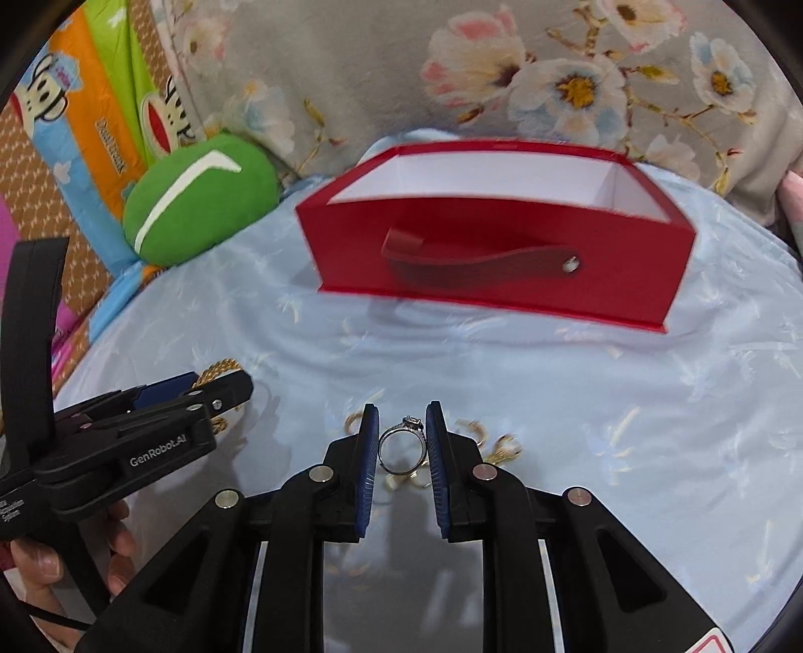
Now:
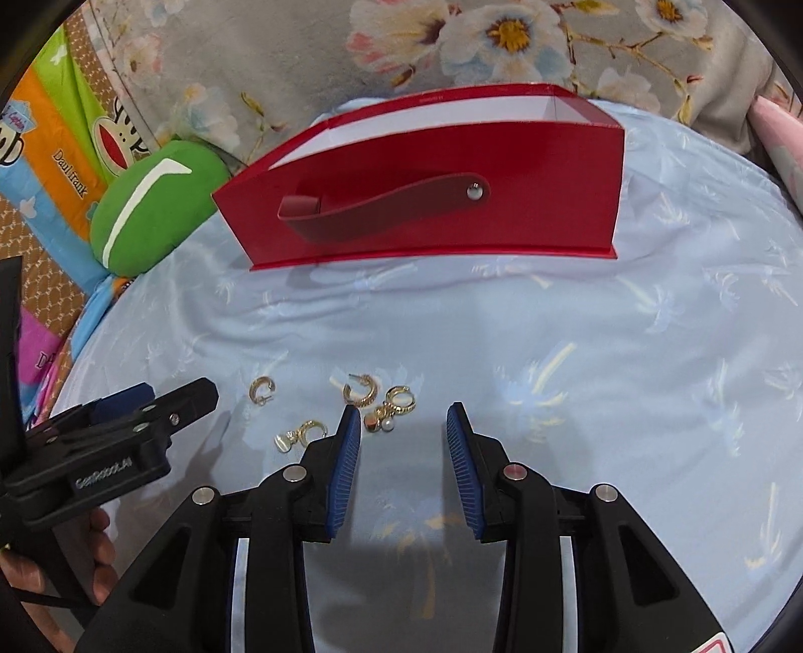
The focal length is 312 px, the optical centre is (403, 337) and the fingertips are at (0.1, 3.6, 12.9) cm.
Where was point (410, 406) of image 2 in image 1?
[517, 453]
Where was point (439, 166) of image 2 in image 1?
[543, 235]
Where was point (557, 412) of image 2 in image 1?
[627, 462]
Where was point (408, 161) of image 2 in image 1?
[516, 225]
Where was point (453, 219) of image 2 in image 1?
[543, 284]
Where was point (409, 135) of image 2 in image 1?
[525, 204]
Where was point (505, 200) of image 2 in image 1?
[590, 274]
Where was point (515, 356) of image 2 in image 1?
[595, 415]
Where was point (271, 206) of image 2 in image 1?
[361, 234]
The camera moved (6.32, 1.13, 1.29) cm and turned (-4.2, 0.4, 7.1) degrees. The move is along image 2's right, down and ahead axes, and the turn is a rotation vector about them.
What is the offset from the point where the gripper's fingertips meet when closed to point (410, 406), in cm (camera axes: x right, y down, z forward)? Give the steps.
In image 1: (517, 453)
Lens distortion: too large to triangulate
Depth by eye ≈ 14.5 cm
Right of the camera = (x - centre x) · depth / focal length = (410 - 403) · 14.5 / 312 = 0.3 cm
Down from the camera = (y - centre y) · depth / focal length = (406 - 337) · 14.5 / 312 = 3.2 cm
Offset = (right, down, depth) - fingertips = (0.3, 3.2, 14.5) - (0.1, 3.6, 12.9) = (0.2, -0.4, 1.6) cm
Between the fingers? no
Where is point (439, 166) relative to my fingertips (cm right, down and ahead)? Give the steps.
In image 1: (543, 235)
Lens distortion: too large to triangulate
Depth by eye ≈ 16.7 cm
Right of the camera ≈ 2.2 cm
Down from the camera ≈ -10.3 cm
Offset = (right, down, depth) - fingertips = (2.2, -10.3, 16.7) - (0.1, 3.6, 12.9) = (2.1, -13.9, 3.8) cm
Between the fingers? no
